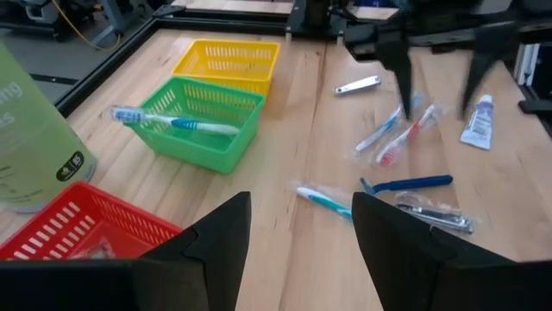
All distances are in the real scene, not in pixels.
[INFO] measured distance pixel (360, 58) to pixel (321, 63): 206 mm
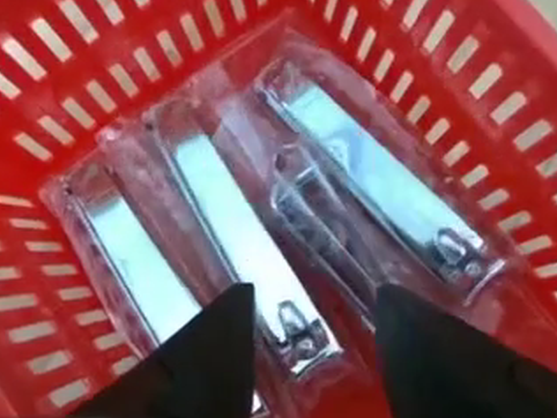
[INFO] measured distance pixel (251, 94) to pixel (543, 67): 72 mm
